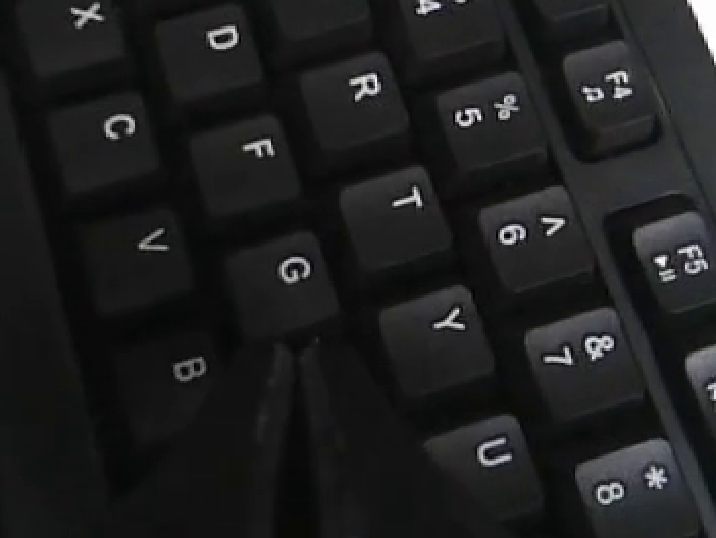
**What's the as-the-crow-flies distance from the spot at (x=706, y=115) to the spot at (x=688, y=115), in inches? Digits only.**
0.1

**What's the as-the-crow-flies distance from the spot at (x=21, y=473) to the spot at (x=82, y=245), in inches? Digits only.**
1.3

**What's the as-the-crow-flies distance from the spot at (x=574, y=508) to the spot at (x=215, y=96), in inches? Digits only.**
3.0

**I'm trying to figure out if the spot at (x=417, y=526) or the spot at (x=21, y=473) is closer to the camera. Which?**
spot at (x=417, y=526)

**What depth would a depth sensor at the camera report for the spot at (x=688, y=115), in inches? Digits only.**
6.2

